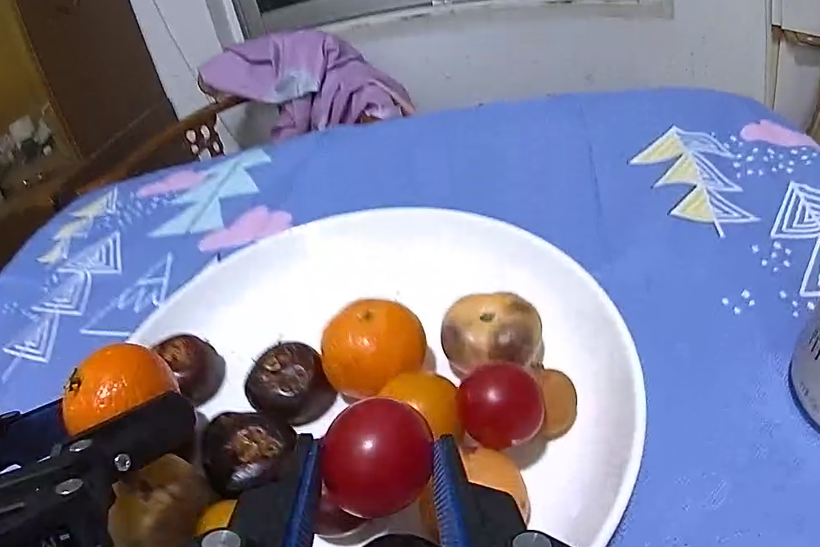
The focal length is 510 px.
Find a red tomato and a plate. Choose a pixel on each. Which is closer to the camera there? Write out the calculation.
Red tomato: pixel (377, 452), depth ≈ 12.3 cm
Plate: pixel (418, 257), depth ≈ 28.4 cm
Comparison: 12.3 < 28.4
Closer: red tomato
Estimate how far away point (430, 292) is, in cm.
27.5
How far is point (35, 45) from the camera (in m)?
0.788
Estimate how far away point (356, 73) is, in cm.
89.1
